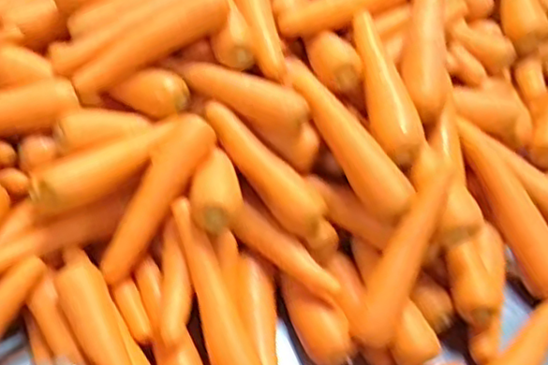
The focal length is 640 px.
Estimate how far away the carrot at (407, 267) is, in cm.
60.9
